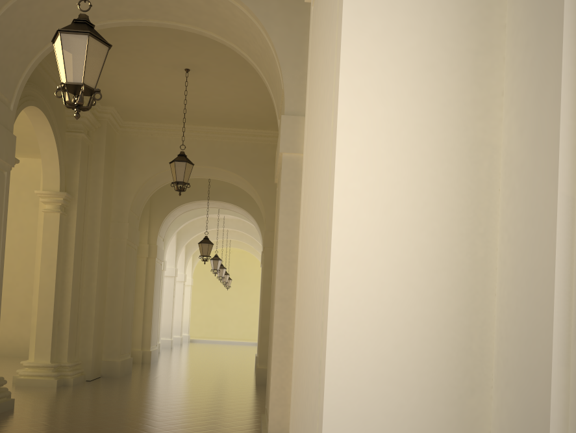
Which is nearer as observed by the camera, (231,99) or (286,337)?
(286,337)

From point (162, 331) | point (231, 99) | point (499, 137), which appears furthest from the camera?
point (162, 331)

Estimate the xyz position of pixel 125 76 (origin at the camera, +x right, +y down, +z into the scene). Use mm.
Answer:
(-3405, -2884, 12326)

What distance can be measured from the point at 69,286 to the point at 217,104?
5.37 m

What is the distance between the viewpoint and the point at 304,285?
8.89 feet

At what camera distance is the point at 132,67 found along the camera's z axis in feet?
39.0

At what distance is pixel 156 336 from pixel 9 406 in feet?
35.6

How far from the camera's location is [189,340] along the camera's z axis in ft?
115

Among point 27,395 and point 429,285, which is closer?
point 429,285

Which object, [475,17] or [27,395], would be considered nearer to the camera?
[475,17]

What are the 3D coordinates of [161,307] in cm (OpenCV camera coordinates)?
(-543, 389, 2398)

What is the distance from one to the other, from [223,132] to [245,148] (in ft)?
2.27

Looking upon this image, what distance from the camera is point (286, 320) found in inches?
246

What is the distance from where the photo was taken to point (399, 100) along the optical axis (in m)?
1.96

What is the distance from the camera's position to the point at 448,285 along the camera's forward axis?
1859mm

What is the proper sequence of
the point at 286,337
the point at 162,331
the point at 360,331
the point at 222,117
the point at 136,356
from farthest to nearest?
the point at 162,331
the point at 136,356
the point at 222,117
the point at 286,337
the point at 360,331

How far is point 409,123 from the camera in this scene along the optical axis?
1.95 meters

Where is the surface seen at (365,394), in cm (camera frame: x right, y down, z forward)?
(25, 57, 178)

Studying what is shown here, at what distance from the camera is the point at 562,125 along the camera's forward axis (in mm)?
1589

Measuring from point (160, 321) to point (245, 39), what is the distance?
59.7 ft

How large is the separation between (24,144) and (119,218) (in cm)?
540

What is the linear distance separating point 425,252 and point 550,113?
537mm

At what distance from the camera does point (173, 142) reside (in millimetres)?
15255
